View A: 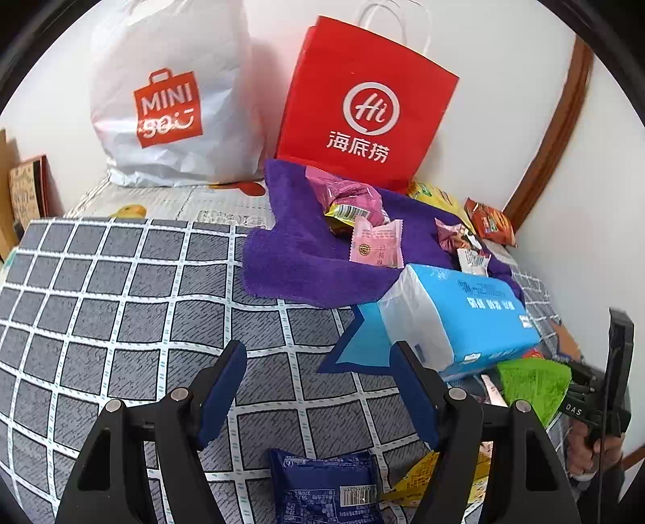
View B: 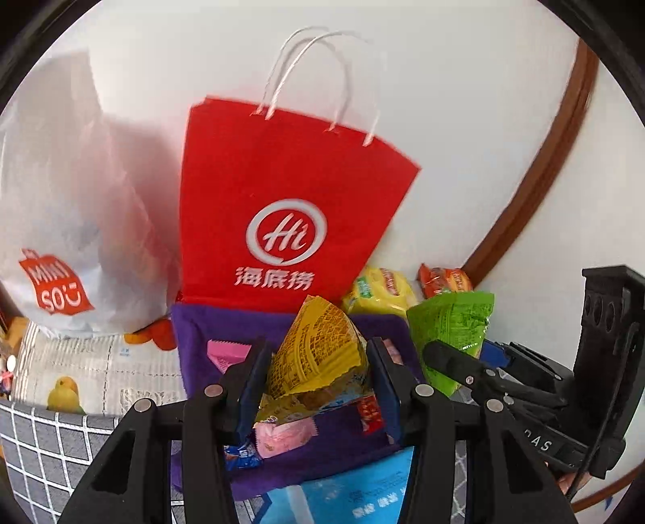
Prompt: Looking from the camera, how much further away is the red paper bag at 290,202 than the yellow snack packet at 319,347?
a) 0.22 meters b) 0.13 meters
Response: b

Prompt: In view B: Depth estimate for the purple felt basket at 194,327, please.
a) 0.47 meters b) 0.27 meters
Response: b

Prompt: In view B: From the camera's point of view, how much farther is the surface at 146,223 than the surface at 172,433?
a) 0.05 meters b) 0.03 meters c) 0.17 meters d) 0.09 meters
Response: c

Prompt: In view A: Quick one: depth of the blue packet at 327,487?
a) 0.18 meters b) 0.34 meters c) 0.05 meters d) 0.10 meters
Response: d

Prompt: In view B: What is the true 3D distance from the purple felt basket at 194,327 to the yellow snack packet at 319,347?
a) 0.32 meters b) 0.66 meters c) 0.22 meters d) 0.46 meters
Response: c

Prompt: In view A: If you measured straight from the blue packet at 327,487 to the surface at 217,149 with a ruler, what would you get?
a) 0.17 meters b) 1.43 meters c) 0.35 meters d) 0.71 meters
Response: c

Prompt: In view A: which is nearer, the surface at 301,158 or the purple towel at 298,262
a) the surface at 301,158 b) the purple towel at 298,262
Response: b

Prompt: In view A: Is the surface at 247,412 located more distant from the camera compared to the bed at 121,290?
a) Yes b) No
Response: b

